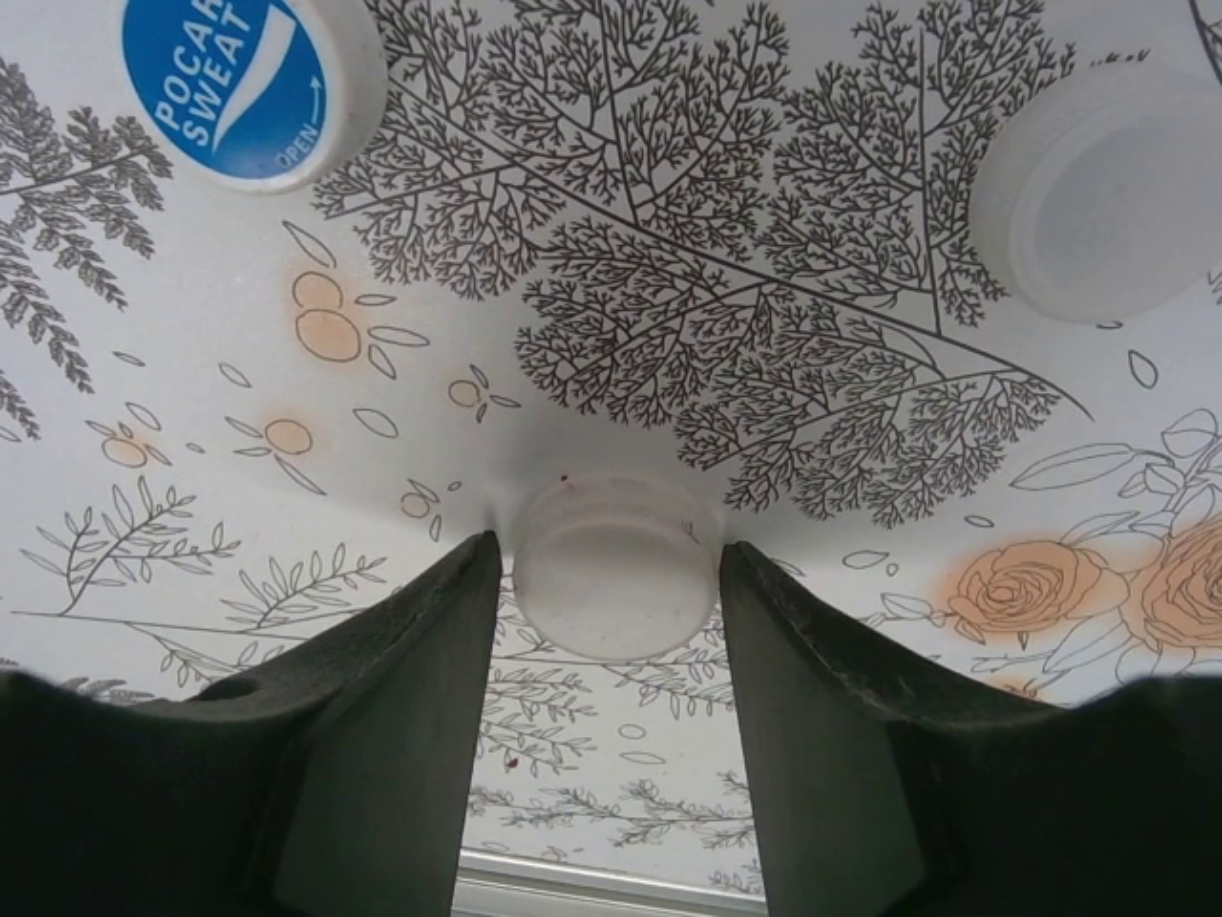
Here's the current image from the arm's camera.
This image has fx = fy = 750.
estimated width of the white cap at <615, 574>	4 centimeters.
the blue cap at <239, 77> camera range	9 centimeters.
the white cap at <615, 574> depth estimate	14 centimeters.
